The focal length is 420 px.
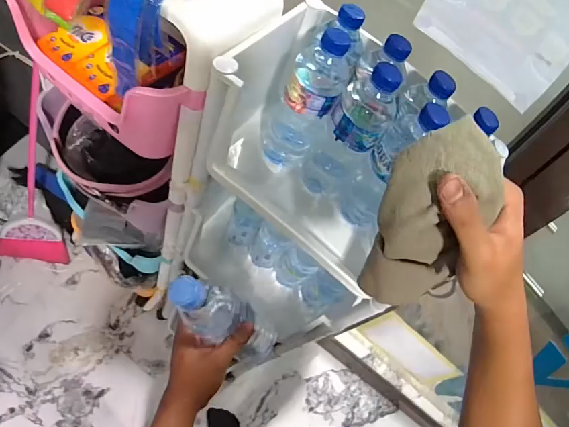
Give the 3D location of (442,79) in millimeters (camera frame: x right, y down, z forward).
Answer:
(189, -153, 439)

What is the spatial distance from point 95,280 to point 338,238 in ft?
3.85

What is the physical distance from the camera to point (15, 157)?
5.188 feet

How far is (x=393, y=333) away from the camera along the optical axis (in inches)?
49.75

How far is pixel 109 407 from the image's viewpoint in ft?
4.13

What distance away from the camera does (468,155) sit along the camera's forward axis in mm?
243

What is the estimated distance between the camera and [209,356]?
1.392ft

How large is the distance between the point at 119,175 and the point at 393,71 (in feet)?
1.92

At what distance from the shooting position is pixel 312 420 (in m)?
1.48

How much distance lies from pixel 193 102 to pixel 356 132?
191 mm

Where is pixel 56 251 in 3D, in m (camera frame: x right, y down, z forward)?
(-0.874, 0.145, 1.423)

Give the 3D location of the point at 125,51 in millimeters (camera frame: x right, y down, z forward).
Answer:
(-175, -191, 429)

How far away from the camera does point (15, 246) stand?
1.33 m

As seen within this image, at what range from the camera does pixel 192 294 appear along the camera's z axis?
1.267ft

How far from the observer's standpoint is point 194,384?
0.41m
